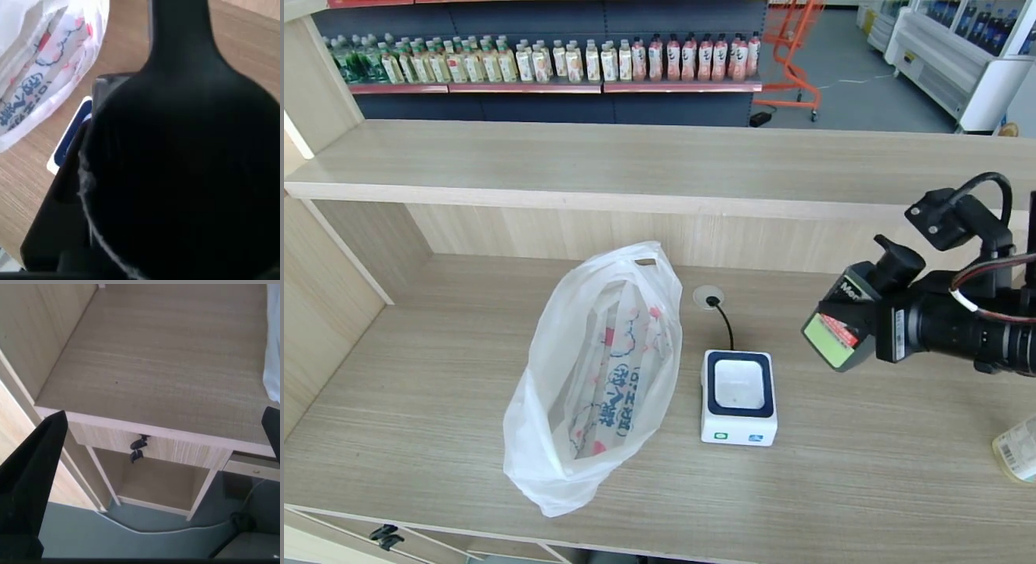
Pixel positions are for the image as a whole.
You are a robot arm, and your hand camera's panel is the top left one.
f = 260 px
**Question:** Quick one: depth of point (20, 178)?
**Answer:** Close to 14.0 inches.

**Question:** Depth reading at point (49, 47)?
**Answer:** 16.3 inches from the camera.

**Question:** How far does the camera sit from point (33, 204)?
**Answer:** I'd estimate 13.5 inches.

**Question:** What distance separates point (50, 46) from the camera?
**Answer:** About 16.3 inches.

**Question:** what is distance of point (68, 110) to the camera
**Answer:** 15.2 inches.

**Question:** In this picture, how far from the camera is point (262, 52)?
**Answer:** That's 15.6 inches.

